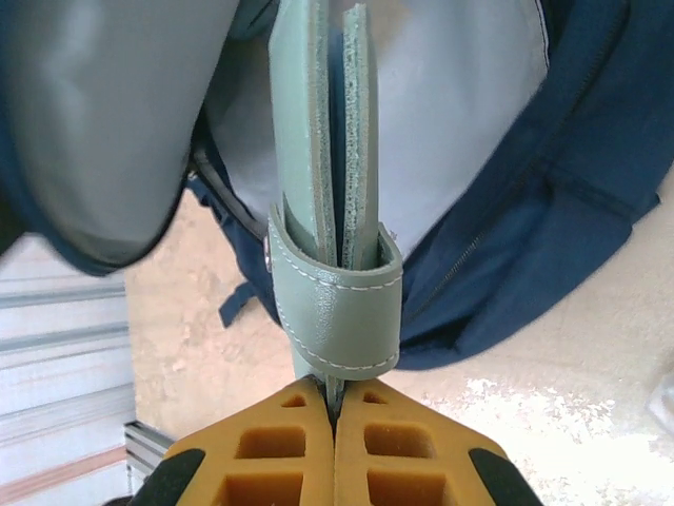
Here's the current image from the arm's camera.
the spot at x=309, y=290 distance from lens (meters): 0.072
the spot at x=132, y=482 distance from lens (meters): 0.734
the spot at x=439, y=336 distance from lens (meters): 0.262
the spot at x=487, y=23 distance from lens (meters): 0.196
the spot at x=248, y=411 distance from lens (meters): 0.075
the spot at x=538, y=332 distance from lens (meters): 0.242
